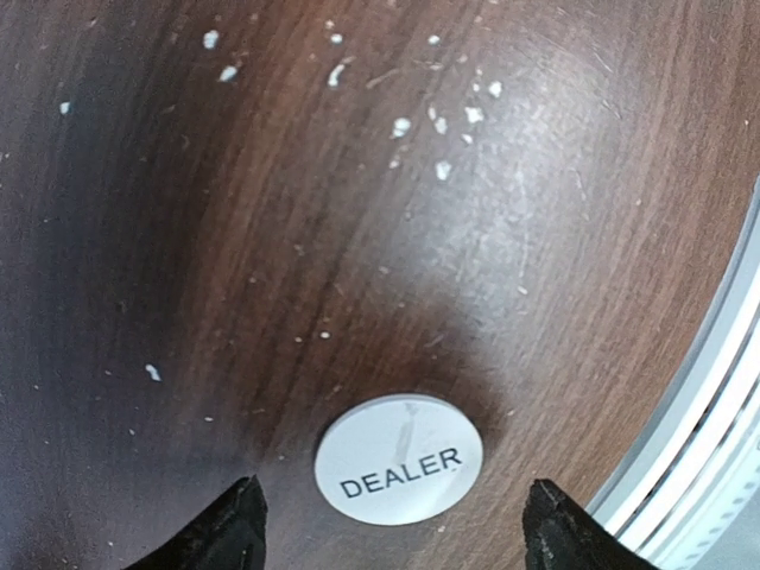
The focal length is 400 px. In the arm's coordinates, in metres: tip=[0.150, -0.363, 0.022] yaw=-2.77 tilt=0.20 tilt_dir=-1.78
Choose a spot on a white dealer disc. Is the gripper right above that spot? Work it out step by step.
White dealer disc: at (399, 457)
Spot straight below the gripper: (389, 475)
Gap right in the image: about 0.003 m
Gap up in the image: about 0.007 m
Image right, in the arm's axes = (cos(yaw), sin(yaw)) = (cos(-2.77), sin(-2.77)) = (-0.932, -0.363)
Image up, in the arm's axes = (-sin(yaw), cos(yaw)) = (0.363, -0.932)
Move = gap right * image right + gap up * image up = 0.003 * (-0.932, -0.363) + 0.007 * (0.363, -0.932) = (0.000, -0.008) m
New position = tip + move = (0.150, -0.363) + (0.000, -0.008) = (0.150, -0.371) m
Distance to move = sqrt(0.000^2 + (-0.008)^2) = 0.008 m
Lined up (within 0.02 m)? 0.008 < 0.02, so yes
